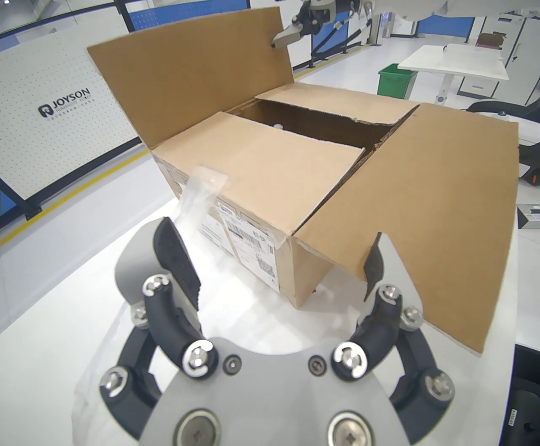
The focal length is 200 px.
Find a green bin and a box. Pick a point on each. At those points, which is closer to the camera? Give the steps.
Green bin: at (396, 82), depth ≈ 150.4 cm
Box: at (353, 166), depth ≈ 18.6 cm
Compare the depths: 18.6 < 150.4
Closer to the camera: box
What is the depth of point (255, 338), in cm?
25.1
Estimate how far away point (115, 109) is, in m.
1.771
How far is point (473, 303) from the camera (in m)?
0.109
